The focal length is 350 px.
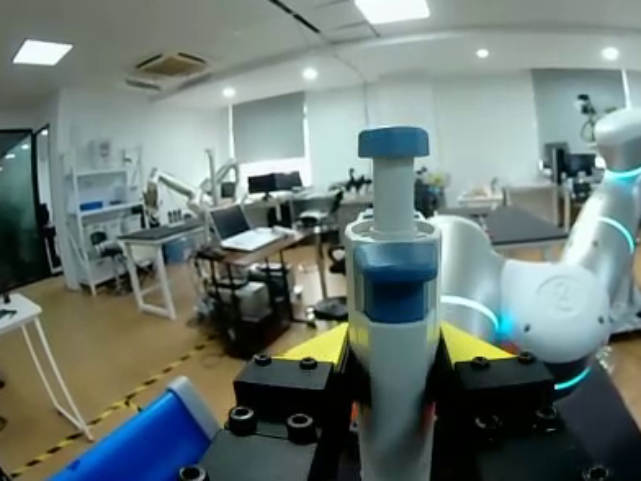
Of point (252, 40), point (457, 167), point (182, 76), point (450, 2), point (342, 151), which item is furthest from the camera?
point (342, 151)

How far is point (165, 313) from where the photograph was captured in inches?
117.02

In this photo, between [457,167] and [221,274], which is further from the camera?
[457,167]

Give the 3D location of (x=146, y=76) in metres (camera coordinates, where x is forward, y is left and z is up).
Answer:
(3.728, 2.363, 1.972)

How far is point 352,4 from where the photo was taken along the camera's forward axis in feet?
8.318

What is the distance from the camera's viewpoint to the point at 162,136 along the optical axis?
16.311ft

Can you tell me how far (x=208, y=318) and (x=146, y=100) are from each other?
3664 mm

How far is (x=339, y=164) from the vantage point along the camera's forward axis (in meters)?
5.552

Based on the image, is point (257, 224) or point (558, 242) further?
point (257, 224)

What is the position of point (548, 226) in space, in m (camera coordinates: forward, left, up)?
(1.708, -1.313, 0.050)

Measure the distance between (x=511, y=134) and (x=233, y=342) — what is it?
4552 mm

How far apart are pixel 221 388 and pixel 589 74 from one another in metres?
5.993

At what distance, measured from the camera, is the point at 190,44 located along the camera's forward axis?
308.9 cm

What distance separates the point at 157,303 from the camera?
10.939ft

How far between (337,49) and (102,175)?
139.39 inches

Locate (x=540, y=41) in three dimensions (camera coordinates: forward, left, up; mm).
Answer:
(2916, -2458, 2275)

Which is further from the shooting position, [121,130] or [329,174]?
[329,174]

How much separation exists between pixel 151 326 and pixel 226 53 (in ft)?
9.897

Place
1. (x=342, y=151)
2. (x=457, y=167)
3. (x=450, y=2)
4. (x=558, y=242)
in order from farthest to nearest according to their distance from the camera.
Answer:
(x=342, y=151), (x=457, y=167), (x=450, y=2), (x=558, y=242)

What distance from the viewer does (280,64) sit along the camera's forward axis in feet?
12.691

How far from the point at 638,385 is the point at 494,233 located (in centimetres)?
123.5

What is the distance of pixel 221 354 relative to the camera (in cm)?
233.0

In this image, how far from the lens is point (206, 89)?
15.064 ft
